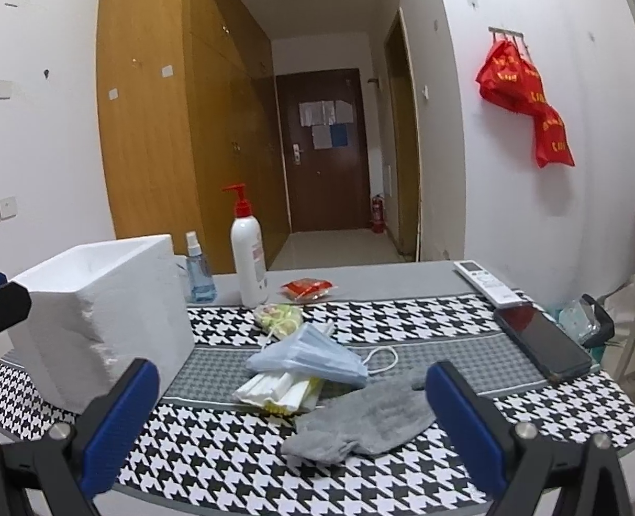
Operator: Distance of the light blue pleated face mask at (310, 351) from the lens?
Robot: Roughly 29.8 centimetres.
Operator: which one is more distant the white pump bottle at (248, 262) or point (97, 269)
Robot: The white pump bottle at (248, 262), I'd say.
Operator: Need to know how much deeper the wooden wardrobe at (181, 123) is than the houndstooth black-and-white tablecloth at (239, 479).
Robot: Just about 119.0 centimetres.
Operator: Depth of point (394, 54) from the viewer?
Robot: Roughly 239.2 centimetres from the viewpoint.
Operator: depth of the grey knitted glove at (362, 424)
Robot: About 26.5 centimetres.
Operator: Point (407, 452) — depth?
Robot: Maybe 23.1 centimetres.
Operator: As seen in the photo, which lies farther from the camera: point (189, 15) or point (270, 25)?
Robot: Probably point (270, 25).
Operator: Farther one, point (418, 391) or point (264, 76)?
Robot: That's point (264, 76).
